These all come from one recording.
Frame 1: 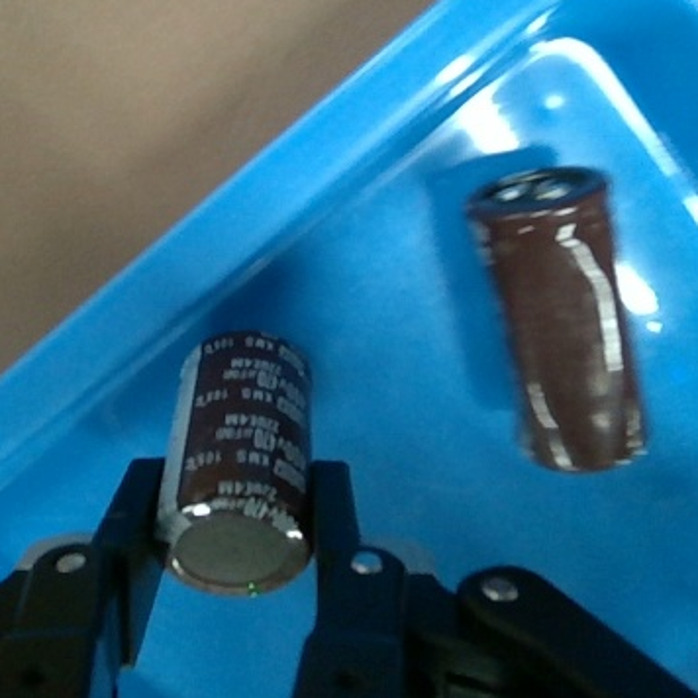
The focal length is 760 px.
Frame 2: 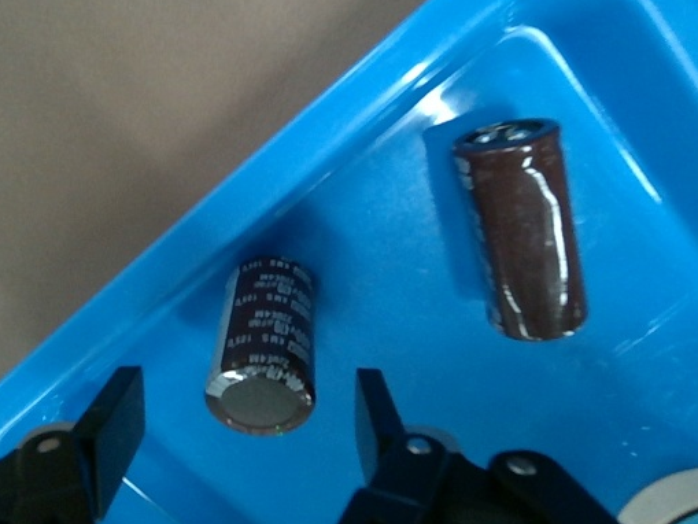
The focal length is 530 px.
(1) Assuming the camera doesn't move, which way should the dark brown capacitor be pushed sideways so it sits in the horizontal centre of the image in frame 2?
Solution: Left.
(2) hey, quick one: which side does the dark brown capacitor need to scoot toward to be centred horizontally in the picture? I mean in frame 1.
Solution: Right.
